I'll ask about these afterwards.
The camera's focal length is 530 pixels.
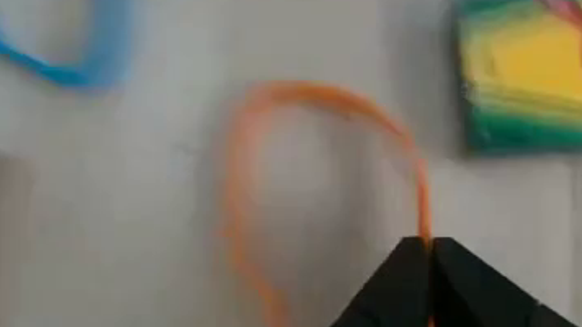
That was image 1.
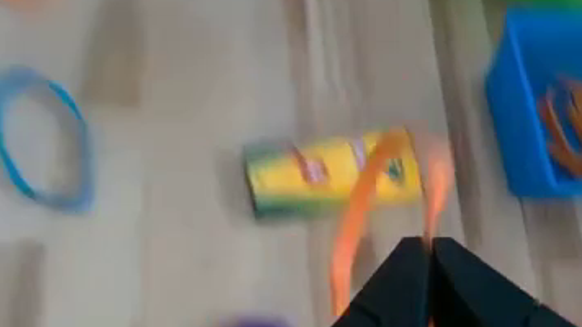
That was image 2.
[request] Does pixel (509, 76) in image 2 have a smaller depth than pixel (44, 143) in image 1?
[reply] nope
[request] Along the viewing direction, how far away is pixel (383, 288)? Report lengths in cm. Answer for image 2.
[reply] 7.8 cm
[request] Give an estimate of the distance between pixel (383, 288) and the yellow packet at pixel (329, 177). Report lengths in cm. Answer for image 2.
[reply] 21.5 cm
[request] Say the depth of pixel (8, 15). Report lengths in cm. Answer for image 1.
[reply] 13.2 cm
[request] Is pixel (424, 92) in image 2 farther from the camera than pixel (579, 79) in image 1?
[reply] yep
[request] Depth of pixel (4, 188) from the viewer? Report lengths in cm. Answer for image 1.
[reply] 12.5 cm
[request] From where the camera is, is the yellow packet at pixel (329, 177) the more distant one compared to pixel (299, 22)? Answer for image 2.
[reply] nope
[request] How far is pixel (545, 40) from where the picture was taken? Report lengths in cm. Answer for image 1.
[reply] 11.1 cm
